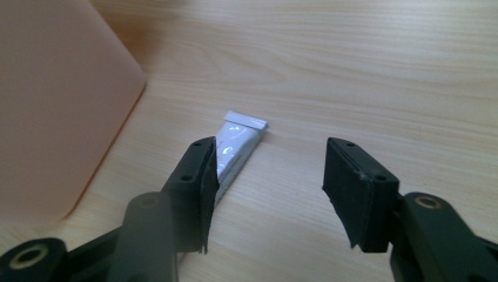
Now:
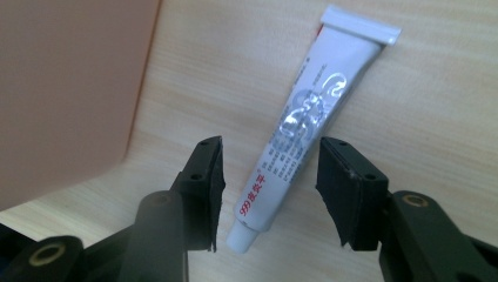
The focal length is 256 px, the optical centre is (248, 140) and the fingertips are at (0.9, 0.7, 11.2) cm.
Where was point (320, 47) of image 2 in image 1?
[222, 132]
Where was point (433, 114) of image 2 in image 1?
[299, 177]
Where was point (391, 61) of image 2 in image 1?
[269, 143]
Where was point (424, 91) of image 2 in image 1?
[292, 161]
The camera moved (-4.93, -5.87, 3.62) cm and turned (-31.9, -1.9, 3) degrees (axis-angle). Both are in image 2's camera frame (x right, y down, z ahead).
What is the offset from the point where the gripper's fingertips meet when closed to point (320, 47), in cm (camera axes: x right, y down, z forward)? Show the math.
Same point in image 1: (222, 132)
Lens distortion: small
With the camera's turn undone = (222, 132) rotated by (31.9, 1.9, -3) degrees = (222, -29)
Parallax in x = 222 - 320 = -98 px
Pixels from centre = 222 - 248 = -26 px
Depth = (focal length * move right - pixels from centre * move ahead) / parallax = (256 * (-4.93) - (-26) * 3.62) / (-98) = (-1262.08 - (-94.12)) / (-98) = -1167.96 / (-98) = 11.9 cm
Right of the camera = (x - centre x) * depth / focal length = (320 - 248) * 11.9 / 256 = 3.3 cm
Down from the camera = (y - centre y) * depth / focal length = (47 - 140) * 11.9 / 256 = -4.3 cm
Offset = (right, down, depth) - fingertips = (3.3, -4.3, 11.9) - (0.9, 0.7, 11.2) = (2.4, -5.0, 0.7) cm
Would the fingertips close on that exact spot? no
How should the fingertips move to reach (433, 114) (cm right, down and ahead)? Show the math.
Same point in image 1: (299, 177)
Lens distortion: small
With the camera's turn undone = (299, 177) rotated by (31.9, 1.9, -3) degrees = (311, 24)
Parallax in x = 311 - 433 = -122 px
Pixels from centre = 311 - 248 = 63 px
Depth = (focal length * move right - pixels from centre * move ahead) / parallax = (256 * (-4.93) - 63 * 3.62) / (-122) = (-1262.08 - 228.06) / (-122) = -1490.14 / (-122) = 12.2 cm
Right of the camera = (x - centre x) * depth / focal length = (433 - 248) * 12.2 / 256 = 8.8 cm
Down from the camera = (y - centre y) * depth / focal length = (114 - 140) * 12.2 / 256 = -1.2 cm
Offset = (right, down, depth) - fingertips = (8.8, -1.2, 12.2) - (0.9, 0.7, 11.2) = (7.9, -1.9, 1.0) cm
Would the fingertips close on that exact spot? no
